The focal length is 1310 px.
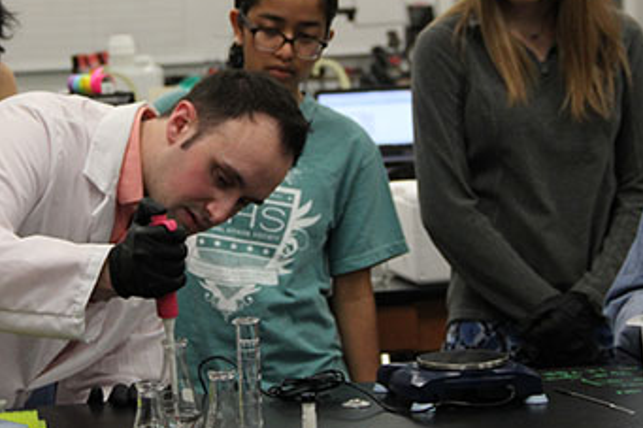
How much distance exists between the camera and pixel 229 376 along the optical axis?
141 cm

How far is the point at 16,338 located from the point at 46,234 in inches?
5.9

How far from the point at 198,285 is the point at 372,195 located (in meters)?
0.33

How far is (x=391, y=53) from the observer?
718cm

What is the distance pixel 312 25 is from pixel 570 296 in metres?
0.61

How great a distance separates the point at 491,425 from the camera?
1607 mm

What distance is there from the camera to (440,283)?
9.61 ft

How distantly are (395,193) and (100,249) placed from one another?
61.2 inches

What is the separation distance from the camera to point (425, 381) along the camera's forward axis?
1667 mm

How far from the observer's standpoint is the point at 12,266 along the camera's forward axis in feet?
5.06

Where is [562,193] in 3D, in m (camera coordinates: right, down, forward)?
(0.41, -0.04, 2.27)

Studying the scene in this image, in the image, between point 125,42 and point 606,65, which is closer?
point 606,65

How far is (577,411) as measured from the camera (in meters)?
1.64

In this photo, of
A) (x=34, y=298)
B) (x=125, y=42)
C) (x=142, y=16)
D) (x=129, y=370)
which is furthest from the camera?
(x=142, y=16)

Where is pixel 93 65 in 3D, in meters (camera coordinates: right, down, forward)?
(-0.83, -0.54, 4.73)

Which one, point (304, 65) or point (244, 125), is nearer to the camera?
point (244, 125)

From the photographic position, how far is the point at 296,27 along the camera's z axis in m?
2.16

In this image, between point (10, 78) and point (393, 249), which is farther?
point (10, 78)

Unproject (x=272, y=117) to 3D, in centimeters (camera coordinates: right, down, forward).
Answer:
(-6, -12, 167)

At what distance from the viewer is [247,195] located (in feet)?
5.50

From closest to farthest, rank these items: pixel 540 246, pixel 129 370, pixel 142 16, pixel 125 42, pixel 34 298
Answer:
pixel 34 298 < pixel 129 370 < pixel 540 246 < pixel 125 42 < pixel 142 16

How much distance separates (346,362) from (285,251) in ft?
0.84

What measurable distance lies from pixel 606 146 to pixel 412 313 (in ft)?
2.55
